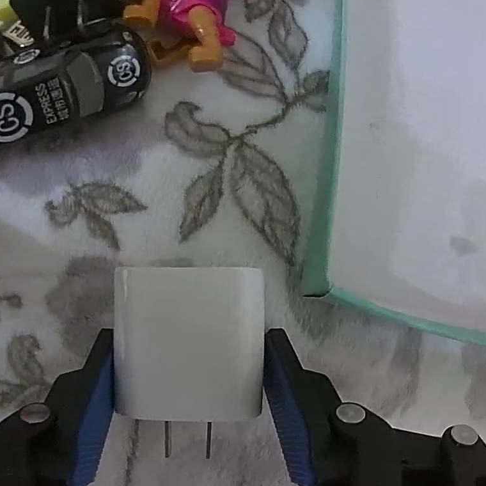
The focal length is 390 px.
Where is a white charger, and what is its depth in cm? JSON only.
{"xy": [188, 348], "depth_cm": 9.9}
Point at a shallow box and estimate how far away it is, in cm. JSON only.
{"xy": [329, 169], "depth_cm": 11.1}
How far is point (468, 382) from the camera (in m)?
0.113
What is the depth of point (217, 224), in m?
0.131
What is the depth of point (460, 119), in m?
0.132
